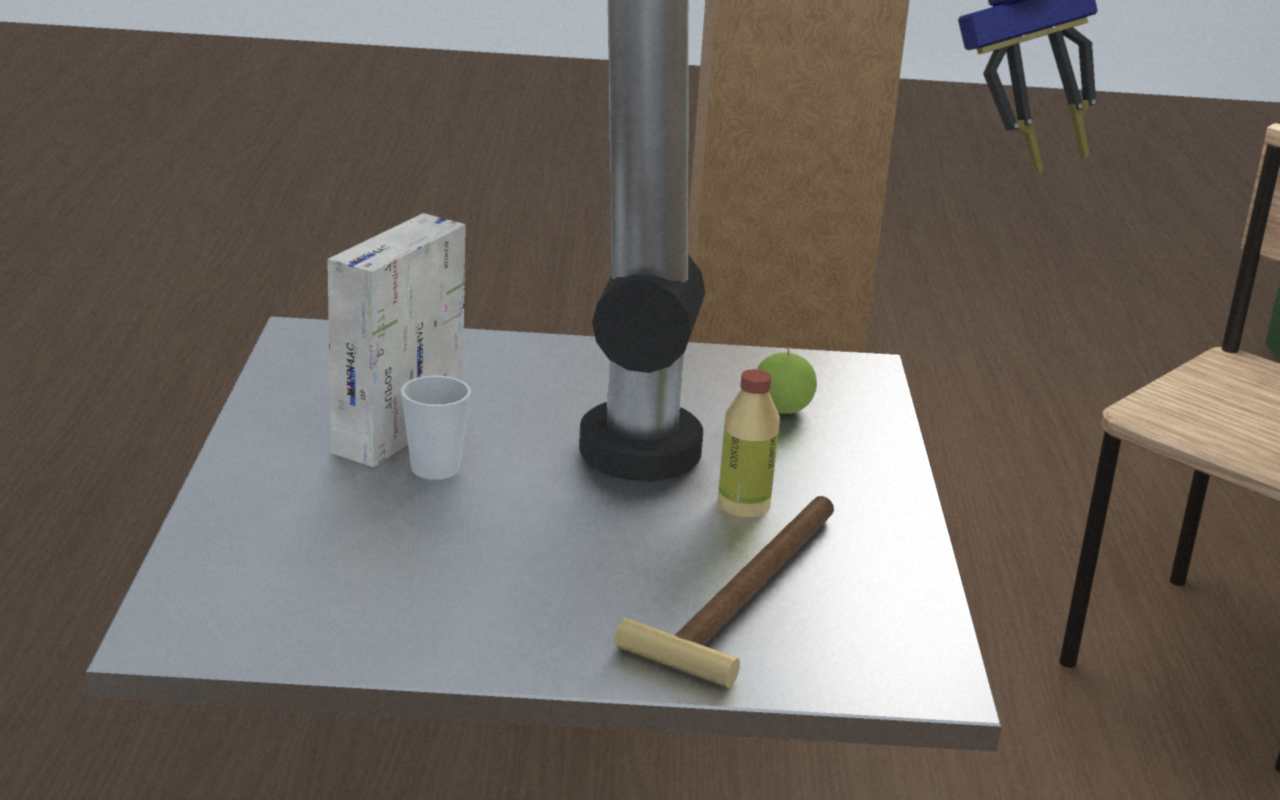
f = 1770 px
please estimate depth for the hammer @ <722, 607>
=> approximately 1.59 m
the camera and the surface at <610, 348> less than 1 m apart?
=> no
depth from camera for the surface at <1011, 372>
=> approximately 3.97 m
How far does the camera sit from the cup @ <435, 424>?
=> approximately 1.79 m
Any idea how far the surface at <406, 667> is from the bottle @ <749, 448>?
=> approximately 0.43 m
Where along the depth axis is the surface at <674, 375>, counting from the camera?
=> approximately 1.84 m
